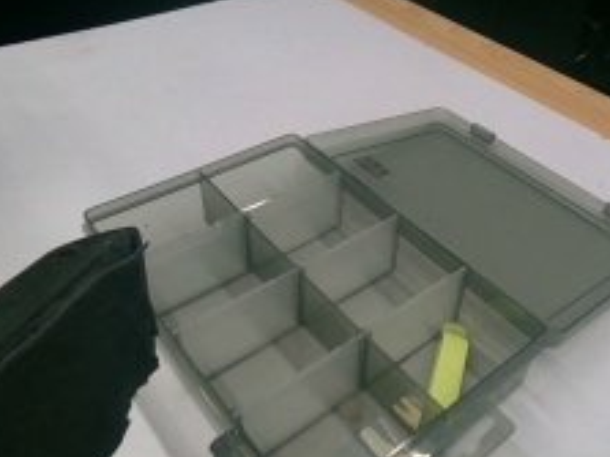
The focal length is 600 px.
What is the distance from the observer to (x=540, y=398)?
10.73 inches

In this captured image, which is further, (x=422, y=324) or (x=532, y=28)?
(x=532, y=28)

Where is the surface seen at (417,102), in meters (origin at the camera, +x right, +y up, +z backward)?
(0.093, 0.104, -0.479)

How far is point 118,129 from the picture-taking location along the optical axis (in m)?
0.451

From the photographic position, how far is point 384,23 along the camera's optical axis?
0.598 metres

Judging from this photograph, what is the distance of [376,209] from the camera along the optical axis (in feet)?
1.068

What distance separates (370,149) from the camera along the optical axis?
40.3 centimetres

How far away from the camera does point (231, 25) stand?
58.9 cm

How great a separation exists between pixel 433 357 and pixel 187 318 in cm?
12.6

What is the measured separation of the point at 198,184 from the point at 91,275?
10.71 inches

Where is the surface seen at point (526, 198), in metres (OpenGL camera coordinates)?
(0.145, 0.020, -0.373)

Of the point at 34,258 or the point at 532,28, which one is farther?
the point at 532,28

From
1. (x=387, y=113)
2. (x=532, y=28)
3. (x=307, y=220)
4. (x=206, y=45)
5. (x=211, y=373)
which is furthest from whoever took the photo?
(x=532, y=28)

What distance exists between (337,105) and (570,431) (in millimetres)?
305

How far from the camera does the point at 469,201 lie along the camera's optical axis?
1.223ft

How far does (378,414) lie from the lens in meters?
0.269

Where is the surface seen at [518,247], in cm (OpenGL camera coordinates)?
(12.6, -1.1, -33.9)

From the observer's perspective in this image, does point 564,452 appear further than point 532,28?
No

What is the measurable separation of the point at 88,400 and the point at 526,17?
1741 millimetres

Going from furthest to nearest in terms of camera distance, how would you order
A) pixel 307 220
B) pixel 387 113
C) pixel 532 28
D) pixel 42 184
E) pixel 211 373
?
pixel 532 28 > pixel 387 113 > pixel 42 184 > pixel 307 220 > pixel 211 373

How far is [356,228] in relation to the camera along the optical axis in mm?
359

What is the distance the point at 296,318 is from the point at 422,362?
0.066 m

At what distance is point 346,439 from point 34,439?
21.2cm
